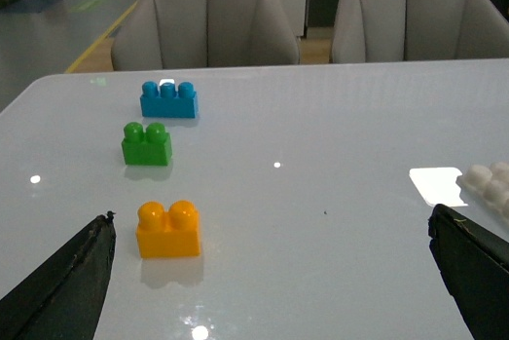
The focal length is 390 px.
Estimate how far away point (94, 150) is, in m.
0.61
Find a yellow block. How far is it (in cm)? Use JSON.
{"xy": [169, 229], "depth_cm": 39.6}
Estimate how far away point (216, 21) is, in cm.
98.5
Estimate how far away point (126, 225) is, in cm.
46.0
